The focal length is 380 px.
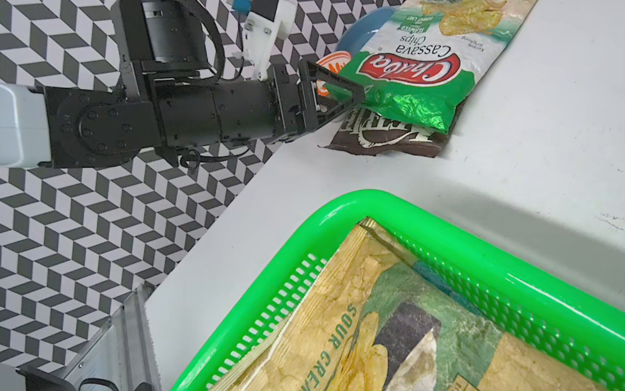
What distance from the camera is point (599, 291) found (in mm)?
236

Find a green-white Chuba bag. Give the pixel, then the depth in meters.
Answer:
(428, 55), 0.464 meters

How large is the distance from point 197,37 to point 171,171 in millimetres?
310

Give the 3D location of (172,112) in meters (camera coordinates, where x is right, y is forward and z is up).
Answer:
(-0.126, 0.365, 0.071)

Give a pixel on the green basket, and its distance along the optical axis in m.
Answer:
(366, 199), 0.294 m

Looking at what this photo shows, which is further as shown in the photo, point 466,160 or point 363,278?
point 466,160

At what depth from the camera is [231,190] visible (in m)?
0.687

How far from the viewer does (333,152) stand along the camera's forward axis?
529 millimetres

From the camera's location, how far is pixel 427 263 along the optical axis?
25.3 cm

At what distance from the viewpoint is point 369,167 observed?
0.464 m

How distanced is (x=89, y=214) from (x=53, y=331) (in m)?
0.190

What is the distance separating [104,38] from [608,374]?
0.625 metres

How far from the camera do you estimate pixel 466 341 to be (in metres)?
0.191

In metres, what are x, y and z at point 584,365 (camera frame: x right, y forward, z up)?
(0.139, 0.175, -0.081)

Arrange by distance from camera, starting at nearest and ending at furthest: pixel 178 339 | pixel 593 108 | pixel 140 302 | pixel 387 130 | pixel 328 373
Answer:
pixel 328 373
pixel 593 108
pixel 387 130
pixel 178 339
pixel 140 302

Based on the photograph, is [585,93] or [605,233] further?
[585,93]

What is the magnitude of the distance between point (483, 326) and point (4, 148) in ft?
1.115

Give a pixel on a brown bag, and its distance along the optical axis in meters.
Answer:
(387, 139), 0.436 meters

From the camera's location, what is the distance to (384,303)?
0.769 ft

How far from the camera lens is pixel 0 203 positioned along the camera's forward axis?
1.810 feet
